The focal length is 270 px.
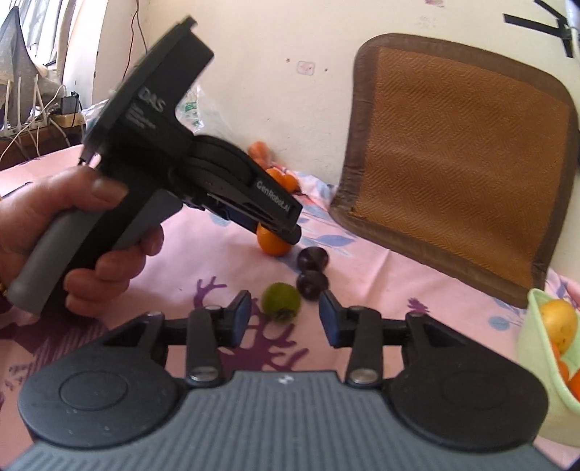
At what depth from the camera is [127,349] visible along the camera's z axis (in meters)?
0.059

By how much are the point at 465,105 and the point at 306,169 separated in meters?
0.298

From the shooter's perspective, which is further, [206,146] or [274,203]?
[274,203]

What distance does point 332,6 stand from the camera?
0.342m

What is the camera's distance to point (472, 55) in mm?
255

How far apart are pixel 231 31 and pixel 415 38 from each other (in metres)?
0.374

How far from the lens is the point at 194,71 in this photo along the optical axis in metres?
0.122

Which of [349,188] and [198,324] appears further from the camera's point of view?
[349,188]

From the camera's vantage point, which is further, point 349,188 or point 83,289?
point 349,188

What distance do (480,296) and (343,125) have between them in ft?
1.097

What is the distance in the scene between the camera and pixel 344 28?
35.1cm

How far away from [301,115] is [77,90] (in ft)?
2.452

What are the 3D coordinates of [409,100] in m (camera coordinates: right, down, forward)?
(0.189, -0.197, 0.337)

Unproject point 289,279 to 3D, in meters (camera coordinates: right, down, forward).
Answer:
(0.006, 0.040, 0.232)

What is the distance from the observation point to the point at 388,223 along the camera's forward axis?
392mm

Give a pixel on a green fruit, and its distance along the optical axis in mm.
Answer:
[281, 301], 172 mm

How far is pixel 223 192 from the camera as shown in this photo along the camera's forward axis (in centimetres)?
14.8

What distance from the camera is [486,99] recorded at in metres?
0.268
